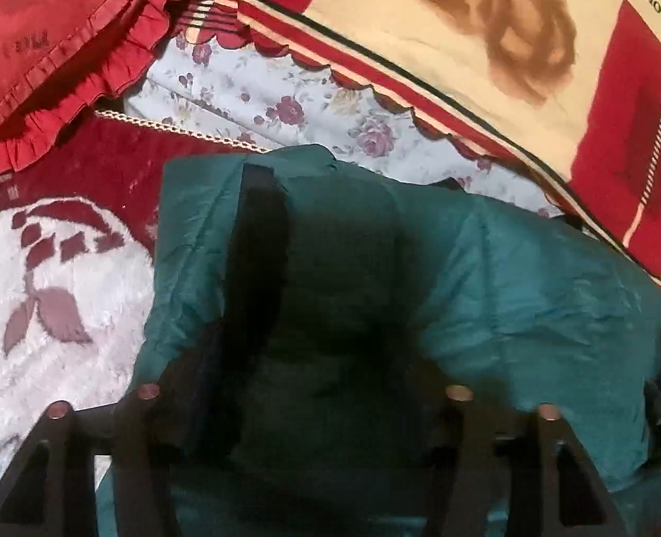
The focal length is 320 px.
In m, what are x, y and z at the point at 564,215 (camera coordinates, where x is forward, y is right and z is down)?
(0.261, 0.237, -0.049)

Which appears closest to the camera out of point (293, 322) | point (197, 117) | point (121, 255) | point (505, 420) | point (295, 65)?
point (505, 420)

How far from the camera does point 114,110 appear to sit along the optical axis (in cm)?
22.4

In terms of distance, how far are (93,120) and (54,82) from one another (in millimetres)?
58

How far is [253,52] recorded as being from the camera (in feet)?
0.704

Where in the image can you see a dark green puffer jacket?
[515, 288]

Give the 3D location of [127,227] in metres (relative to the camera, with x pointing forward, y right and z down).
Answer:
(0.193, -0.141, -0.028)

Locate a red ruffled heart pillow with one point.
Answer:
(6, 16)

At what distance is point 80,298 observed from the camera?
151 mm

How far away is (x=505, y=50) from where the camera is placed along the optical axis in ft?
0.657

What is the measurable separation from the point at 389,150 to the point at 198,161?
161 mm

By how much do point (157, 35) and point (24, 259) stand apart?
21.3 centimetres

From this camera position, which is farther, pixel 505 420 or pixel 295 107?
pixel 295 107

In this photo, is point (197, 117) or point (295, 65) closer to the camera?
point (295, 65)

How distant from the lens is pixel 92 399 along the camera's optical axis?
0.388ft

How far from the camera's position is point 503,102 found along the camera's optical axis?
21.8 centimetres

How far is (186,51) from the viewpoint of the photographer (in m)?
0.212

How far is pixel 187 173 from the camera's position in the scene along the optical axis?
14.7 cm

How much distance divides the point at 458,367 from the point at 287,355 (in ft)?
0.223
